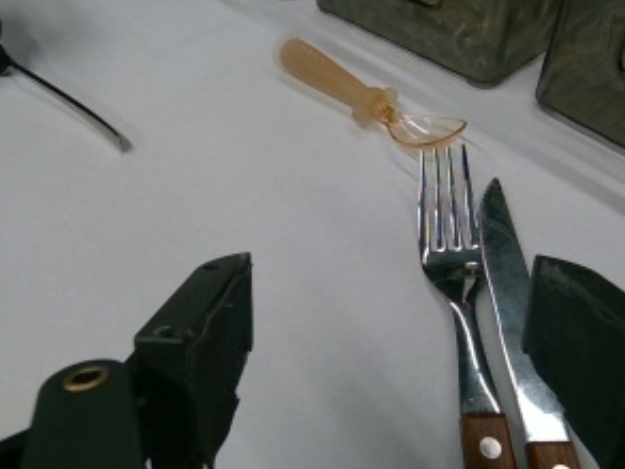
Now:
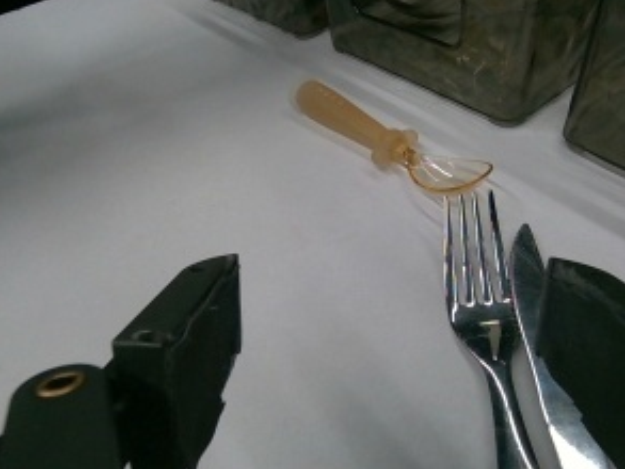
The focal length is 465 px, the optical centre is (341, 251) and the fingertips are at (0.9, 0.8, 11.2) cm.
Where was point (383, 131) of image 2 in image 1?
[364, 89]
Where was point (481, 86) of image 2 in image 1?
[460, 48]
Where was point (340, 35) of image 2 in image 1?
out of view
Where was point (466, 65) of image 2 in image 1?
[446, 26]
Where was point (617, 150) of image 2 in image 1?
[584, 111]
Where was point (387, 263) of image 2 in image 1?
[364, 212]
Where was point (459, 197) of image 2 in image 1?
[434, 151]
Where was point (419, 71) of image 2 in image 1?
[401, 33]
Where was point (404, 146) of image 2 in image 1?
[383, 103]
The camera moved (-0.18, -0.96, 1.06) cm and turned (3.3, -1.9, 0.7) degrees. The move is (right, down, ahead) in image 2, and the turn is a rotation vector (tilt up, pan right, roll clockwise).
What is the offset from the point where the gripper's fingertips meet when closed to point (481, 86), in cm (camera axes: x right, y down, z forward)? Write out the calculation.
Same point in image 1: (460, 48)
Lens distortion: small, but the parallax is too slight for a reliable depth
Estimated depth: about 22.6 cm
Right of the camera = (x - centre x) * depth / focal length = (481 - 341) * 22.6 / 465 = 6.8 cm
Down from the camera = (y - centre y) * depth / focal length = (86 - 251) * 22.6 / 465 = -8.0 cm
From the fingertips = (right, down, depth) - fingertips = (6.8, -8.0, 22.6) - (0.9, 0.8, 11.2) = (5.9, -8.8, 11.4) cm
Is that point where the fingertips would close? no
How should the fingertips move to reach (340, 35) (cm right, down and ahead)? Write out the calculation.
Same point in image 1: out of view, so can't triangulate
Estimated depth: about 29.4 cm
Right of the camera = (x - centre x) * depth / focal length = (340 - 341) * 29.4 / 465 = -0.1 cm
Down from the camera = (y - centre y) * depth / focal length = (35 - 251) * 29.4 / 465 = -13.7 cm
From the fingertips = (right, down, depth) - fingertips = (-0.1, -13.7, 29.4) - (0.9, 0.8, 11.2) = (-1.0, -14.5, 18.2) cm
Is that point where the fingertips would close? no
